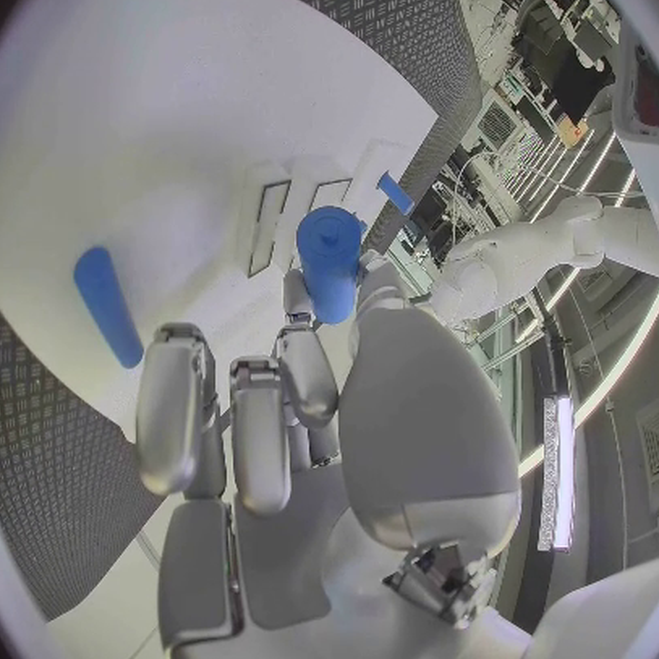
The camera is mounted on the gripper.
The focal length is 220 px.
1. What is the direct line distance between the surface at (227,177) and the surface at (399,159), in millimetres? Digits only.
227
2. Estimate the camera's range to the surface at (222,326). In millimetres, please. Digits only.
174
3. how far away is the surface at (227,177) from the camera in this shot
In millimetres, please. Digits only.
87
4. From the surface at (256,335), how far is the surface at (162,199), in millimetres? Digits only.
203
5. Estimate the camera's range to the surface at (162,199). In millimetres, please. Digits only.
67
